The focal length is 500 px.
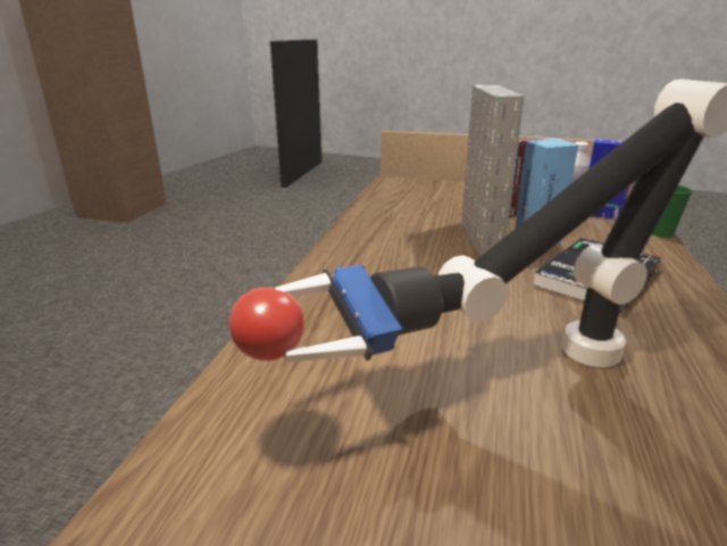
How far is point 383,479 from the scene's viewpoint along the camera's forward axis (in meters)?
0.522

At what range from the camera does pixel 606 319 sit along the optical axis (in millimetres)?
674

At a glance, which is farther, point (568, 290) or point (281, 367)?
point (568, 290)

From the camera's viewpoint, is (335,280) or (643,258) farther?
(643,258)

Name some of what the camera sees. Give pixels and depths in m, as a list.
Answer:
- box [491, 164]: 0.959 m

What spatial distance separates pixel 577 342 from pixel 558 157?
454 millimetres

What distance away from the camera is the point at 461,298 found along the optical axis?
589 millimetres

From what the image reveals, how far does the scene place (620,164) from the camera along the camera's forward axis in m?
0.592

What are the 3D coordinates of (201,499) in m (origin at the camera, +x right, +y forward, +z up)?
(-0.160, 0.499, -0.225)

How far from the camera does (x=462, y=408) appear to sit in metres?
0.618

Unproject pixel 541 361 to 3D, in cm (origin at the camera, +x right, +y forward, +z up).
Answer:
(24.9, 70.7, -12.3)

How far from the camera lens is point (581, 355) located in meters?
0.693

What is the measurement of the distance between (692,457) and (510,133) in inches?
23.86

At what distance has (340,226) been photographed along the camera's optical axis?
1193 millimetres

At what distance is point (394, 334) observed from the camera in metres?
0.520

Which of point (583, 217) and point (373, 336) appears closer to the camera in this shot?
point (373, 336)

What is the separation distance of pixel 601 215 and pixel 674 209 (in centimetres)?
17.6

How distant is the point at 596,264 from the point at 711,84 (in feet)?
0.784
